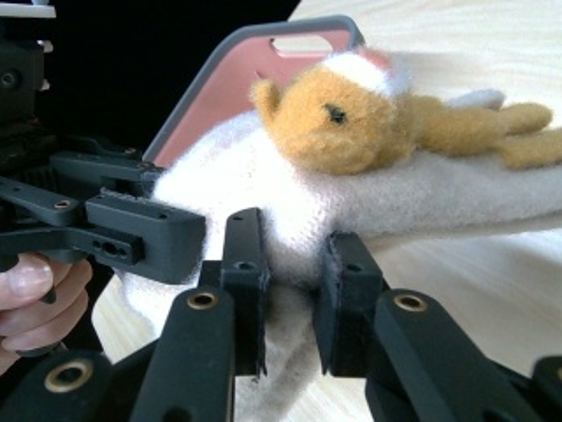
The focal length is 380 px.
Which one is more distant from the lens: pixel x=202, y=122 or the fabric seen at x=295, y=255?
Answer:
Pixel x=202, y=122.
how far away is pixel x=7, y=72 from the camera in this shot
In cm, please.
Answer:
Roughly 15.1 centimeters.
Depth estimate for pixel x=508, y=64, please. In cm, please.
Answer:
Roughly 29.8 centimeters.
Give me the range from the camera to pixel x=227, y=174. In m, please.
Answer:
Roughly 0.107 meters.
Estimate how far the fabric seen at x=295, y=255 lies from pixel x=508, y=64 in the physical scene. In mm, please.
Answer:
Roughly 291 millimeters.
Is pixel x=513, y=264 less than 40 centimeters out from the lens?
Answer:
Yep.
